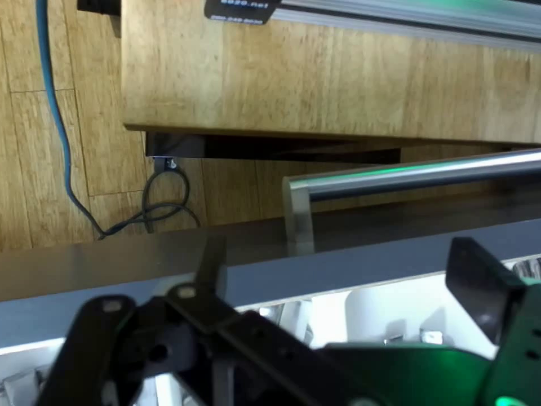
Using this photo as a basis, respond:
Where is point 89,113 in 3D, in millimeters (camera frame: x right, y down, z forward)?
(-398, -198, 895)

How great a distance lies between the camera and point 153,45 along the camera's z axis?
0.767 feet

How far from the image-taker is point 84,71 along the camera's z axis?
88.6 centimetres

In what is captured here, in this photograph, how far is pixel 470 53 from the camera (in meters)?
0.288

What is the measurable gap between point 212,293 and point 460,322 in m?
0.280

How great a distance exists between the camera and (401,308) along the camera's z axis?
0.322m

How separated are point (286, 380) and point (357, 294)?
0.790 feet

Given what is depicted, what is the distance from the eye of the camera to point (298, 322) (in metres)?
0.294

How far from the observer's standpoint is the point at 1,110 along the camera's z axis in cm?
85.2

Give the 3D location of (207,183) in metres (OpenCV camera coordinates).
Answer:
(-0.150, -0.046, 0.977)

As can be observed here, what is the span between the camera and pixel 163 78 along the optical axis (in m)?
0.236

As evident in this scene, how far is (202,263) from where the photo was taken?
13.2 centimetres

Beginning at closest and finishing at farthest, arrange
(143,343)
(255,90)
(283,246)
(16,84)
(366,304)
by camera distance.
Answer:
(143,343) → (283,246) → (255,90) → (366,304) → (16,84)

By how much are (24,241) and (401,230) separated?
2.994 ft

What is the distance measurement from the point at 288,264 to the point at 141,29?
0.523ft

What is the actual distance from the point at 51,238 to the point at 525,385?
0.981 meters

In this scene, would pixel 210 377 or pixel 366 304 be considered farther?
pixel 366 304

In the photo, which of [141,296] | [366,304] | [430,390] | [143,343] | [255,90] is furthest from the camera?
[366,304]

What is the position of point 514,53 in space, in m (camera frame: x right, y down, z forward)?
(0.171, -0.105, 0.298)

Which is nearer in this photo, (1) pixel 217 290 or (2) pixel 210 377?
(2) pixel 210 377

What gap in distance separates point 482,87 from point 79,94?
2.734 ft

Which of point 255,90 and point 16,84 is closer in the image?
point 255,90

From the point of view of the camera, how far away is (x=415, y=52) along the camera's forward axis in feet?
0.911
